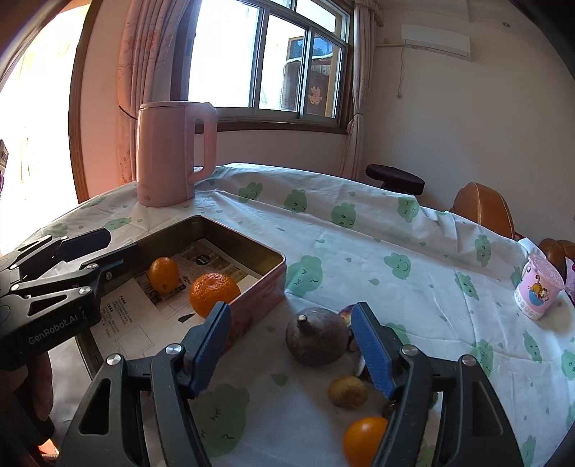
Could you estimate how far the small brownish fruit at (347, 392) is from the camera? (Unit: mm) 124 mm.
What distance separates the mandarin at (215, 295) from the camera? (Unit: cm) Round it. 17 cm.
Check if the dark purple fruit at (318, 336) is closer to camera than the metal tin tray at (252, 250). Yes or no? Yes.
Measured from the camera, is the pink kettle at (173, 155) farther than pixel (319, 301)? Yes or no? Yes.
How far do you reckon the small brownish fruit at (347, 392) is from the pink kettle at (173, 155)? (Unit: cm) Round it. 45 cm.
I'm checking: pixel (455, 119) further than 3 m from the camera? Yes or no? No.
